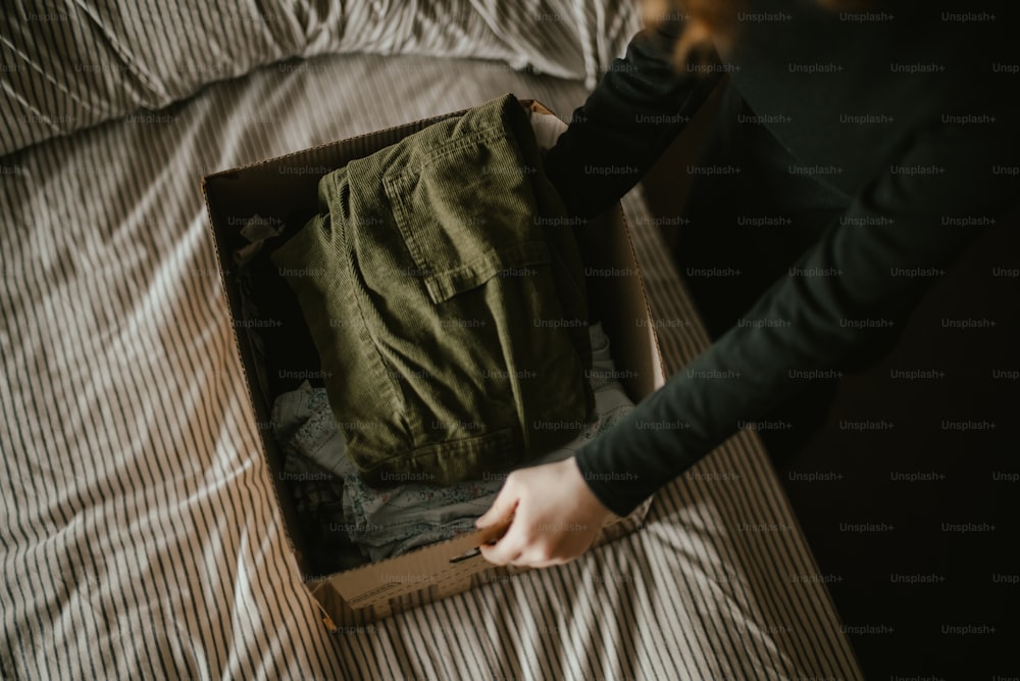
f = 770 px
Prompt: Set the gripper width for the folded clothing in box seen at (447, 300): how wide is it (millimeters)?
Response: 222 mm

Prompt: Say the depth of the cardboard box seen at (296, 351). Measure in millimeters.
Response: 692 mm

